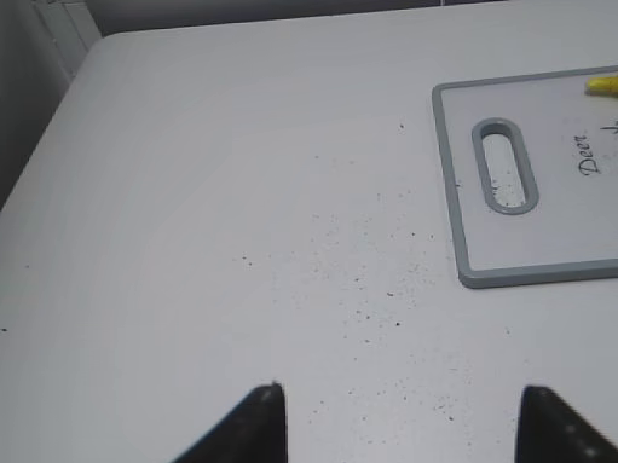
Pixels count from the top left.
The side-to-side move that centers the gripper on the cutting board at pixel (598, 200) is 149 mm right.
The along-axis distance from the fingertips to the cutting board works out to 331 mm.
